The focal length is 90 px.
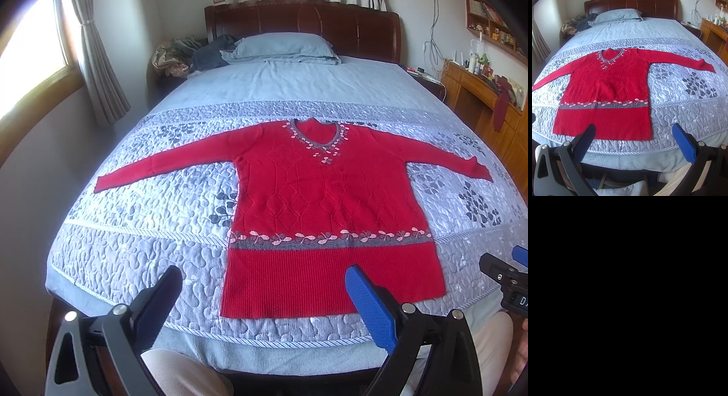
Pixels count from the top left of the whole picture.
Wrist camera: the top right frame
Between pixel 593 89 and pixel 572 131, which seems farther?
pixel 593 89

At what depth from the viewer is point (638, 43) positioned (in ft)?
2.03

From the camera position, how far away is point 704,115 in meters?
0.27

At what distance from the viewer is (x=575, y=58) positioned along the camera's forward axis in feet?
1.90

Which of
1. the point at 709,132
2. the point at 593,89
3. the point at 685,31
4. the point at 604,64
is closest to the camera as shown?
the point at 709,132

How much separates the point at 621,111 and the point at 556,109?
313mm

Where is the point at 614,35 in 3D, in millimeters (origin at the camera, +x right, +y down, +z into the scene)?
(-158, -602, 748)

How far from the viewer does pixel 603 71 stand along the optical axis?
1.460ft

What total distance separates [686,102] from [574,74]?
0.58 m

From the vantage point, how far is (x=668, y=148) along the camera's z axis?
238 mm

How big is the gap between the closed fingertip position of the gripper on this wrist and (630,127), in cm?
16.2

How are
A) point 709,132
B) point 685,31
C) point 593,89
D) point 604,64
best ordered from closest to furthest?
point 709,132, point 593,89, point 604,64, point 685,31

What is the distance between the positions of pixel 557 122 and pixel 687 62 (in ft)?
2.34

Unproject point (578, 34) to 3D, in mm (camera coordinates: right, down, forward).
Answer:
(-739, -896, 946)

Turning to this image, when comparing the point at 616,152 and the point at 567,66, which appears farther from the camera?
the point at 567,66

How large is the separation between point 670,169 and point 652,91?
0.30m

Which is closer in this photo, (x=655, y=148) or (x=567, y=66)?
(x=655, y=148)

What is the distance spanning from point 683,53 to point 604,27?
1075mm

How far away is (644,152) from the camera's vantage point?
242mm

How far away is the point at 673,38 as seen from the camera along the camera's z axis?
63.7 cm

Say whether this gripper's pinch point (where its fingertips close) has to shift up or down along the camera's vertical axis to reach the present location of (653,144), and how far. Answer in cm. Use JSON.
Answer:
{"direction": "down", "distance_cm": 10.1}

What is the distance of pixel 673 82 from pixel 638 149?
0.29 m

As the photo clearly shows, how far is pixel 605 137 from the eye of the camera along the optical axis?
270 millimetres

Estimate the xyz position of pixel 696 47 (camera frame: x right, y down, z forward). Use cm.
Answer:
(55.5, -42.9, 54.2)

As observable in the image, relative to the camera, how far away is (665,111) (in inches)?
11.76

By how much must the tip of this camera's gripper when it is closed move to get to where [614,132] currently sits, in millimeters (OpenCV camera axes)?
(-57, 70, 148)

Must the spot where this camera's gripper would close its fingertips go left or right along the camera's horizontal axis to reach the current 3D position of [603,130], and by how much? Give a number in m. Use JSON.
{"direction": "left", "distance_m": 0.092}
